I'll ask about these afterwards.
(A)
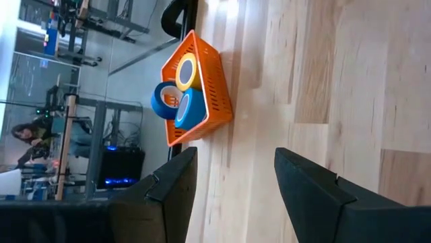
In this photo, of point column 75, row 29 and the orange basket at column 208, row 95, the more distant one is point column 75, row 29.
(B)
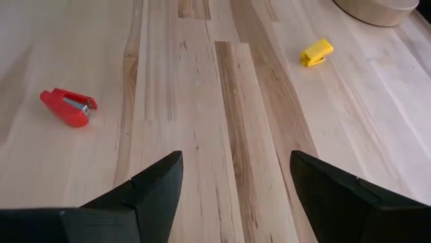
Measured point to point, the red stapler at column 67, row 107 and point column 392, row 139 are 0.3 m apart.
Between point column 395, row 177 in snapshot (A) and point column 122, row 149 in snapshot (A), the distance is 2.7 m.
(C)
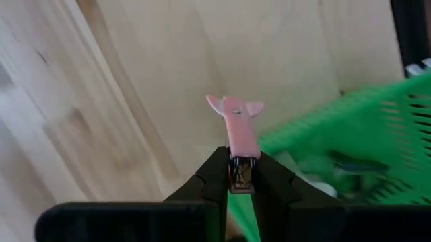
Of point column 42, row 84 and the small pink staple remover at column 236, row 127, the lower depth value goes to the small pink staple remover at column 236, row 127.
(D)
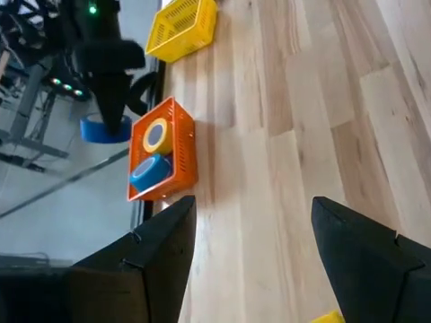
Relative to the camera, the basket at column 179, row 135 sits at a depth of 0.5 m.
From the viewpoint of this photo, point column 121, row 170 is 2.4 m away.
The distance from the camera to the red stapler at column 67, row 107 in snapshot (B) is 0.2 m.
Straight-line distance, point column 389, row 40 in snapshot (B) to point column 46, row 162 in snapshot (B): 0.5 m.
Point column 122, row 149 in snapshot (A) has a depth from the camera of 2.6 m.
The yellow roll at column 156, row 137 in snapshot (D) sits 0.5 m from the camera.
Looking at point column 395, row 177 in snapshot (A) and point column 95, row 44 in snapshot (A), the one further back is point column 95, row 44 in snapshot (A).
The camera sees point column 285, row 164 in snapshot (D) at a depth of 0.4 m.
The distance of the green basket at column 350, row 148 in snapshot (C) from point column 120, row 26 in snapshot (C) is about 0.2 m.
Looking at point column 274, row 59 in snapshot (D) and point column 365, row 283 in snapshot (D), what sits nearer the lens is point column 365, row 283 in snapshot (D).
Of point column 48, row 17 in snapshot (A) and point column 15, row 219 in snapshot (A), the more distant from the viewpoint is point column 48, row 17 in snapshot (A).
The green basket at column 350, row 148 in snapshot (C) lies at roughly 0.2 m from the camera.
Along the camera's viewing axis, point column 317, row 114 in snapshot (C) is 0.2 m out.
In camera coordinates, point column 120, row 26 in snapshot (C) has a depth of 0.2 m.
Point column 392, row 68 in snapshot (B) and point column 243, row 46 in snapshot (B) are 0.2 m apart.
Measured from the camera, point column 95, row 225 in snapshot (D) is 2.4 m away.
